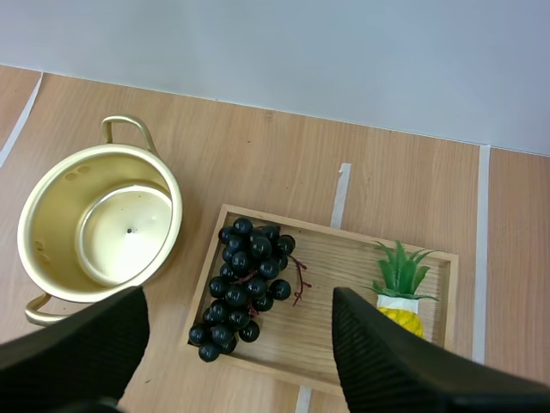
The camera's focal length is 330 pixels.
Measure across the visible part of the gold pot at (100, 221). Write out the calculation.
True span ≈ 16.5 cm
Edge pixels: (18, 247), (175, 178)
Span in pixels = √((175 - 18)² + (247 - 178)²) = 171 px
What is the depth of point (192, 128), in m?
0.444
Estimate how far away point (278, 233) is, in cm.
35.7
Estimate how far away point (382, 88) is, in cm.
36.1
